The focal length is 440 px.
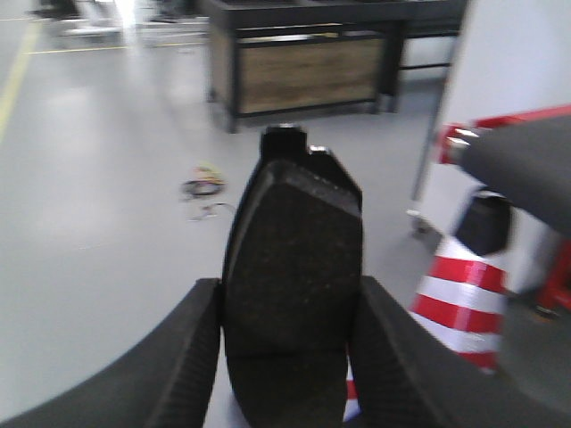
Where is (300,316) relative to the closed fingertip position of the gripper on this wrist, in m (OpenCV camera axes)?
(0.004, 0.002, 0.001)

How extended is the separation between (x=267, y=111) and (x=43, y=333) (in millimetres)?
1866

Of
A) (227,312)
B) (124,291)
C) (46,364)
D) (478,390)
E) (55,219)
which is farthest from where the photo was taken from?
(55,219)

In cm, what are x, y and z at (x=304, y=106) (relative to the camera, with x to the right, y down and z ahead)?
(12.8, -62.4, 293.8)

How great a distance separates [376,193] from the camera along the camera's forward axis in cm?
223.5

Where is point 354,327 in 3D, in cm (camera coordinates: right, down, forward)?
(1.7, 3.1, 10.8)

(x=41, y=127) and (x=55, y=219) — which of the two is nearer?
(x=55, y=219)

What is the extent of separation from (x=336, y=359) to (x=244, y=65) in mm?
2612

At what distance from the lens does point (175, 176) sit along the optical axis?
227.9 cm

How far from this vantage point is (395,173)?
2.420m

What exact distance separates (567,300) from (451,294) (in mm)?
613

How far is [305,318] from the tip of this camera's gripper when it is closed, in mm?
7

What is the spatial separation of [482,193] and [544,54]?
1.654 ft

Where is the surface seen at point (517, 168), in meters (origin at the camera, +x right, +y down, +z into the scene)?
(0.430, -0.057, 0.819)

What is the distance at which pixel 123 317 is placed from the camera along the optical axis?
1.459m

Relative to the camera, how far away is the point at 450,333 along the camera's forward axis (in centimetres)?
108.4

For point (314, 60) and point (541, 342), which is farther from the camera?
point (314, 60)

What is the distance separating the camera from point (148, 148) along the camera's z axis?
2.548 meters

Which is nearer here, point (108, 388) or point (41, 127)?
point (108, 388)

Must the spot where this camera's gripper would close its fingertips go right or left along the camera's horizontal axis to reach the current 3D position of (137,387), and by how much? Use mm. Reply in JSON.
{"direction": "left", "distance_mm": 23}

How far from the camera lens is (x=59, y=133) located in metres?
2.679

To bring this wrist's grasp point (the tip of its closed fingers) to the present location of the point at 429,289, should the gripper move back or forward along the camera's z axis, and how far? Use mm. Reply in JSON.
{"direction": "forward", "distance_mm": 1014}

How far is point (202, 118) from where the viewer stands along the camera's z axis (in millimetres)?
2975

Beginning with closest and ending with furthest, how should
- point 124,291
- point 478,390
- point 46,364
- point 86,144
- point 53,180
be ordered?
1. point 478,390
2. point 46,364
3. point 124,291
4. point 53,180
5. point 86,144

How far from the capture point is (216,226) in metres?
1.912

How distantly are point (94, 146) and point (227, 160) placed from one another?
2.580ft

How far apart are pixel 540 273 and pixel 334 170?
1551 millimetres
